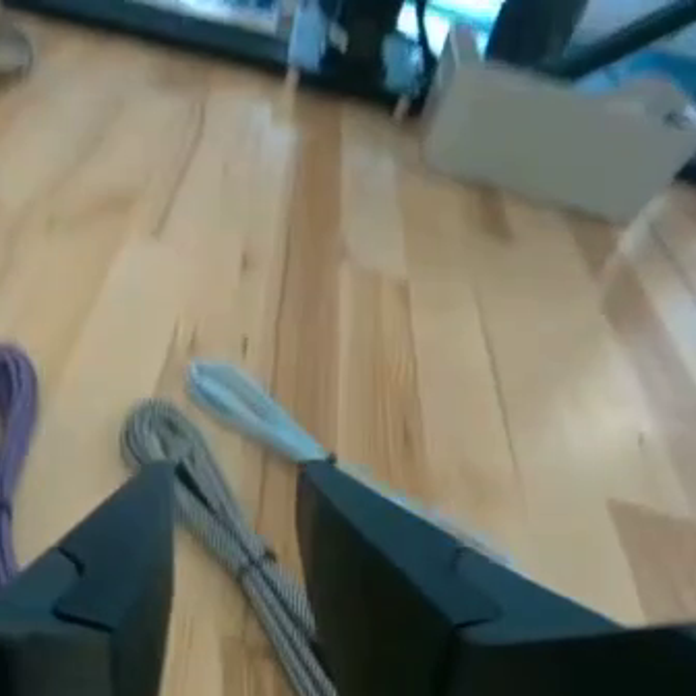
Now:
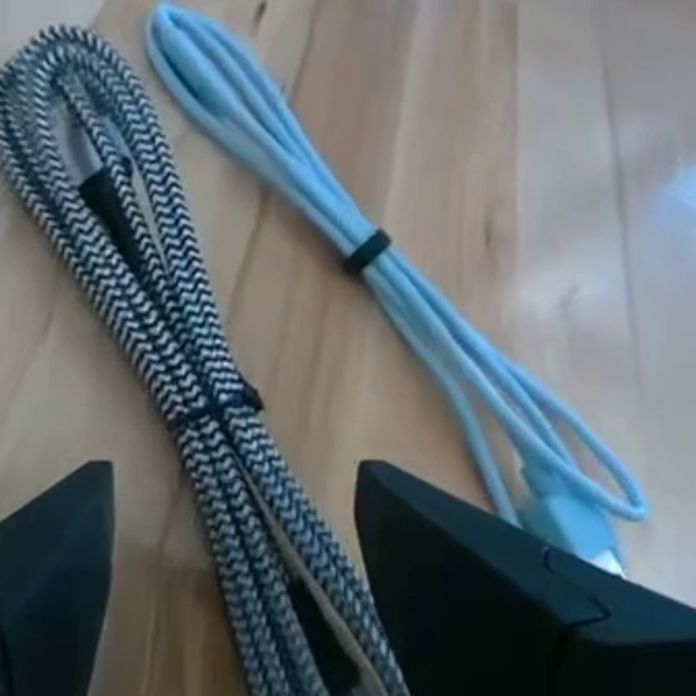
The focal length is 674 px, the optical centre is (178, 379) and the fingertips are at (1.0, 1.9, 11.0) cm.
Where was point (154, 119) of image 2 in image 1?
[203, 436]
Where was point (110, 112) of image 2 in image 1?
[183, 437]
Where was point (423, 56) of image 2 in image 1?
[347, 338]
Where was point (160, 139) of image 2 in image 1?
[207, 445]
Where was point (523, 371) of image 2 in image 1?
[431, 514]
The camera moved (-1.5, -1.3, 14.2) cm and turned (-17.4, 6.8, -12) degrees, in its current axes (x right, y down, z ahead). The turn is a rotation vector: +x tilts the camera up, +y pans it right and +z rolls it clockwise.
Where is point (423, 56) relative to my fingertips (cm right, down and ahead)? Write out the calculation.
In image 1: (347, 338)
Lens distortion: small
With the camera's turn undone = (347, 338) rotated by (17.4, -6.8, 12) degrees = (298, 157)
Parallax in x = 298 - 423 = -125 px
Pixels from centre = 298 - 178 = 120 px
Depth = (focal length * move right - pixels from centre * move ahead) / parallax = (674 * (-1.5) - 120 * 14.2) / (-125) = (-1011 - 1704) / (-125) = -2715 / (-125) = 21.7 cm
Right of the camera ≈ 8.0 cm
Down from the camera ≈ -10.5 cm
From the fingertips = (right, down, depth) - fingertips = (8.0, -10.5, 21.7) - (1.0, 1.9, 11.0) = (7.0, -12.4, 10.7) cm
If I closed now, would that point be between the fingertips? no
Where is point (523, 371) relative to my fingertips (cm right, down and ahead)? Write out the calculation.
In image 1: (431, 514)
Lens distortion: small
With the camera's turn undone = (431, 514) rotated by (17.4, -6.8, 12) degrees = (328, 346)
Parallax in x = 328 - 523 = -195 px
Pixels from centre = 328 - 178 = 150 px
Depth = (focal length * move right - pixels from centre * move ahead) / parallax = (674 * (-1.5) - 150 * 14.2) / (-195) = (-1011 - 2130) / (-195) = -3141 / (-195) = 16.1 cm
Right of the camera = (x - centre x) * depth / focal length = (523 - 178) * 16.1 / 674 = 8.2 cm
Down from the camera = (y - centre y) * depth / focal length = (371 - 379) * 16.1 / 674 = -0.2 cm
From the fingertips = (right, down, depth) - fingertips = (8.2, -0.2, 16.1) - (1.0, 1.9, 11.0) = (7.2, -2.1, 5.1) cm
If I closed now, would that point be between the fingertips? no
